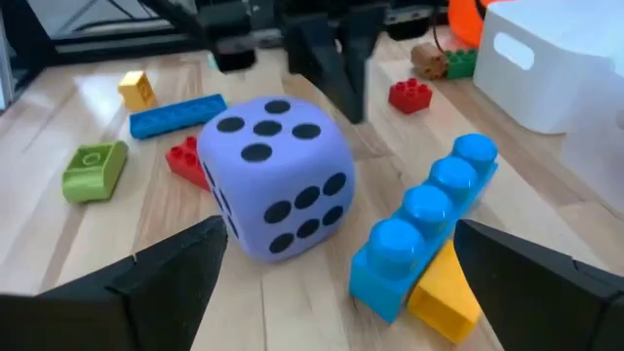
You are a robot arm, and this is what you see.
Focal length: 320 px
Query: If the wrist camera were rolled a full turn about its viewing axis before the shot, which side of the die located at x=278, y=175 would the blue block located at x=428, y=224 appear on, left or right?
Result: right
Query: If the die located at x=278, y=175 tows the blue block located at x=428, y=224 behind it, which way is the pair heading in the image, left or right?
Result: left
